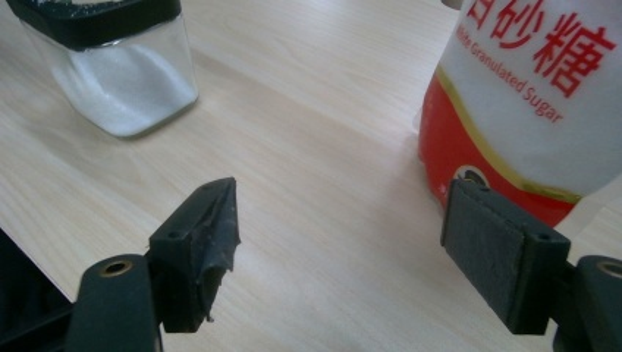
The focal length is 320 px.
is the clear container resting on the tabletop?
yes, it is
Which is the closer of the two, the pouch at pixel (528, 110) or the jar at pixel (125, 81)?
The pouch is closest.
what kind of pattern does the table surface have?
light wood grain
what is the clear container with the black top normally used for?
it's normally used for storing dry ingredients or seasonings.
